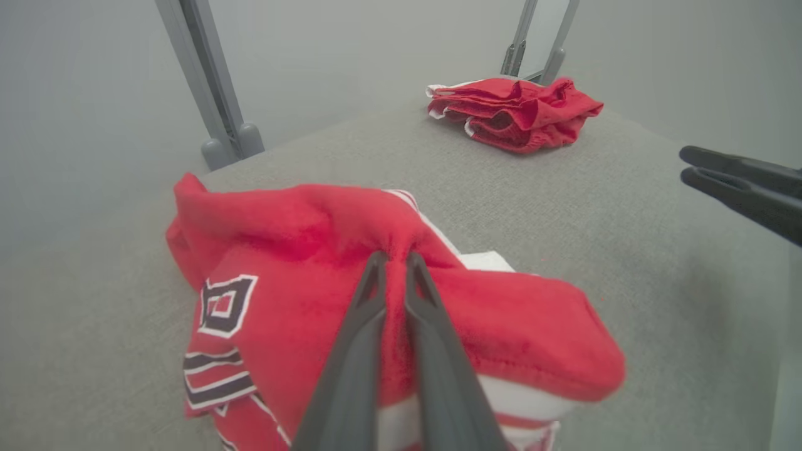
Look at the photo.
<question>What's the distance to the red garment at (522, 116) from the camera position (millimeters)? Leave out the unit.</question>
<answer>308</answer>
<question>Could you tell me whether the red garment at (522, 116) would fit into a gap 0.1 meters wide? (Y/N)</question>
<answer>Y</answer>
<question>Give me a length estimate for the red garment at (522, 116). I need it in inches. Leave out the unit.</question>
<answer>7.5</answer>
